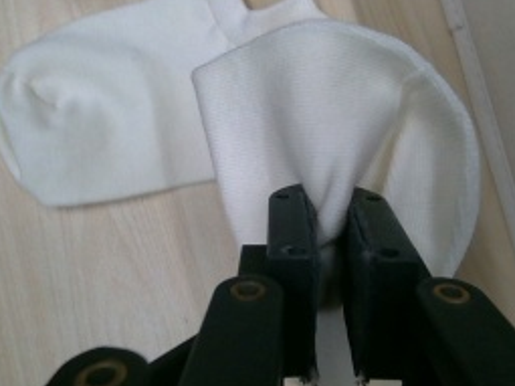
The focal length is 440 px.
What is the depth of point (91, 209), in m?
0.189
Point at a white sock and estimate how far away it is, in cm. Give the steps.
Location: (99, 136)
Edges: (136, 5), (193, 182)
Apparent span = √((193 − 136)² + (182 − 5)²) = 186 px
Real span ≈ 8.3 cm
Depth = focal length × real span ÷ apparent span = 440 × 8.3 ÷ 186 = 19.6 cm
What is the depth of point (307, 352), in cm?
7.8
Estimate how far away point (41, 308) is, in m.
0.185
